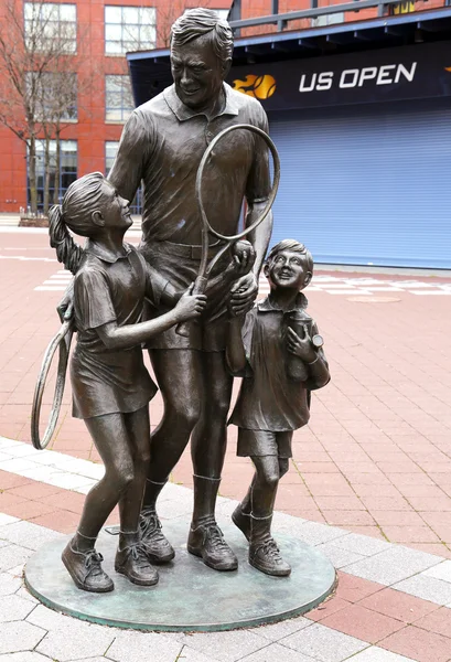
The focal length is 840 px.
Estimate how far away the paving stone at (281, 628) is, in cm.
327.0
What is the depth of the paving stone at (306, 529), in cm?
431.2
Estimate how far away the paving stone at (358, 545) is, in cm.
414.8
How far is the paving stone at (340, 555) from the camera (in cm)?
401.2
